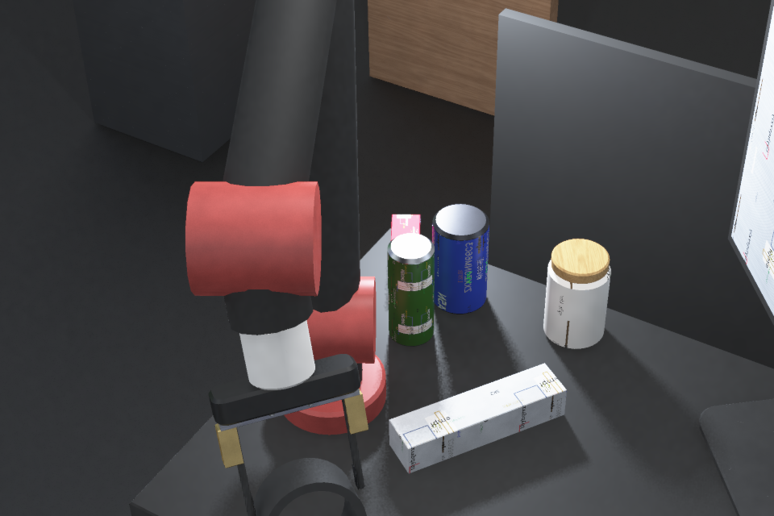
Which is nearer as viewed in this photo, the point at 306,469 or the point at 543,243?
the point at 306,469

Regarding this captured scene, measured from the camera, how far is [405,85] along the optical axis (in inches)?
131.28

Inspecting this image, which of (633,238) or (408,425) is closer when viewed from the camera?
(408,425)

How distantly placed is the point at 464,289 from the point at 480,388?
0.525 feet

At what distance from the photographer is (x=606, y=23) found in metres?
3.56

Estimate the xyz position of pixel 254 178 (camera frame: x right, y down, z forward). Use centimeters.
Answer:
(-10.7, -6.4, 113.2)

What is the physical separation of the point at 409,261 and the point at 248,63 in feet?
1.39

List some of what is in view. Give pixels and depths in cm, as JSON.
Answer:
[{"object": "jar", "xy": [576, 293], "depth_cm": 157.2}, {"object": "box", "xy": [476, 418], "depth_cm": 149.8}]

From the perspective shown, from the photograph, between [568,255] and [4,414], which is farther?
[4,414]

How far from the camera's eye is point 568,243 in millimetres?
1600

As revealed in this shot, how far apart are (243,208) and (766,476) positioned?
2.228 ft

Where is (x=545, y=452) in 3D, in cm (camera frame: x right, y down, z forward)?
(17.0, 20.9, 151.3)

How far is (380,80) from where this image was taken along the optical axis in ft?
11.06

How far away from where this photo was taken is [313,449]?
1521mm

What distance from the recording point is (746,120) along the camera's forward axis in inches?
71.15

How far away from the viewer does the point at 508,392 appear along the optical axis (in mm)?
1527

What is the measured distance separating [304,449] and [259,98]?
0.49 metres

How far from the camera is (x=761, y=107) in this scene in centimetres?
147.2
